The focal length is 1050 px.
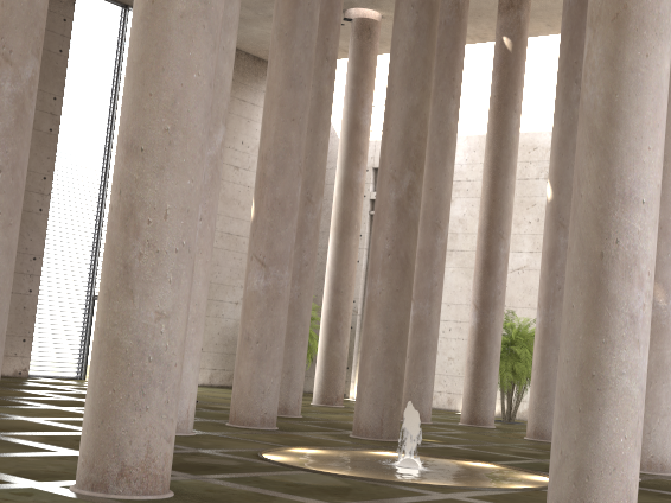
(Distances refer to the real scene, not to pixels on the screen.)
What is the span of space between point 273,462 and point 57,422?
4323 millimetres

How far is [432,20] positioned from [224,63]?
14.1ft

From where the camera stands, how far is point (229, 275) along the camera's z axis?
3314cm

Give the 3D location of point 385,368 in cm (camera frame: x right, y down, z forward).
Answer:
(85, 196, 1762)

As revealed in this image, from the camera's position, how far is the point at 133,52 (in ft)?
31.1

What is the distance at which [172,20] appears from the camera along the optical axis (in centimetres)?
938

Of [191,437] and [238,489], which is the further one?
[191,437]

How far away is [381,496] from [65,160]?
67.2 feet

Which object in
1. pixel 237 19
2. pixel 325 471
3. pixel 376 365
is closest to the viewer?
pixel 325 471

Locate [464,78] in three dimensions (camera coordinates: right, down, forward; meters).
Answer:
(3.92, -5.24, 31.87)

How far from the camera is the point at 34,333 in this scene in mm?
28211

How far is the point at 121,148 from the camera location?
9408 millimetres

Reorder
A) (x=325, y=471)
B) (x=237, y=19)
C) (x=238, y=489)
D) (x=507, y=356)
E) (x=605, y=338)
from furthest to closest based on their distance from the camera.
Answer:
(x=507, y=356) > (x=237, y=19) > (x=325, y=471) > (x=238, y=489) > (x=605, y=338)

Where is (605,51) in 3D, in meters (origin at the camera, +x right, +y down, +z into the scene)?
(2.43, -1.80, 9.37)

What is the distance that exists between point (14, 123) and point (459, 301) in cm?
1971

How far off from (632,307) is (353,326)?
24361mm

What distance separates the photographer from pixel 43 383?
83.8 ft

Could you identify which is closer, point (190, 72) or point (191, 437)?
point (190, 72)

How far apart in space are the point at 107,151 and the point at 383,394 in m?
15.0

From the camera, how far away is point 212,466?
38.7ft

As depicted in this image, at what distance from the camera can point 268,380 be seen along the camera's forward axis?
1780 cm

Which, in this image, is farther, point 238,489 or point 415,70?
point 415,70

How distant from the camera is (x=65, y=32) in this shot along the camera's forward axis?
28451 mm
